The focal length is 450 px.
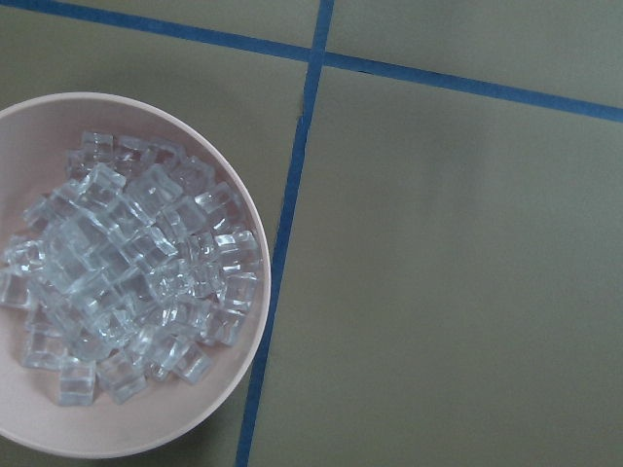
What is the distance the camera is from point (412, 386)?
1.133 ft

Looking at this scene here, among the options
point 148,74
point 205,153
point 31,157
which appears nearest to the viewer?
point 205,153

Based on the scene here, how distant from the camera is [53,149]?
283mm

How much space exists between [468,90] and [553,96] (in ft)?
0.209

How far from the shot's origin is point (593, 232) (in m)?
0.341

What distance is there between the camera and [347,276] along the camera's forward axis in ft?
1.119

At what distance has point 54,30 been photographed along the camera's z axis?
33.1cm

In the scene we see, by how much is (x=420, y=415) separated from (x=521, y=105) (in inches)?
9.74

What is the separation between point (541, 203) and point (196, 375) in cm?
27.7

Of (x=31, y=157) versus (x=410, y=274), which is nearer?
(x=31, y=157)

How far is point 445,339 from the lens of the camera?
34.4 cm

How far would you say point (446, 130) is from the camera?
0.336 m

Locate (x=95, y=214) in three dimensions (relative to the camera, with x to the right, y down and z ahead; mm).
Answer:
(-136, -11, 282)

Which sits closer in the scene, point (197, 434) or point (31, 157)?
point (31, 157)

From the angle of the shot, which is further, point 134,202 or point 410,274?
point 410,274

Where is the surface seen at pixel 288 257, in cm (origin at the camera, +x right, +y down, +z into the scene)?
(-1.8, 1.9, 34.0)

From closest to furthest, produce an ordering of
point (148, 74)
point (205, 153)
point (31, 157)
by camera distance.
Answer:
point (205, 153) < point (31, 157) < point (148, 74)

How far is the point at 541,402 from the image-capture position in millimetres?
347

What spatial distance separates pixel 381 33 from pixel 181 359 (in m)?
0.269

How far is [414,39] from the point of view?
33.3 cm

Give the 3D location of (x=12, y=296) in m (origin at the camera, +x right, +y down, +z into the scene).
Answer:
(-0.194, 0.041, 0.289)

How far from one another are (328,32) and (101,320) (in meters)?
0.255

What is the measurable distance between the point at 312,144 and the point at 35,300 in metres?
0.215
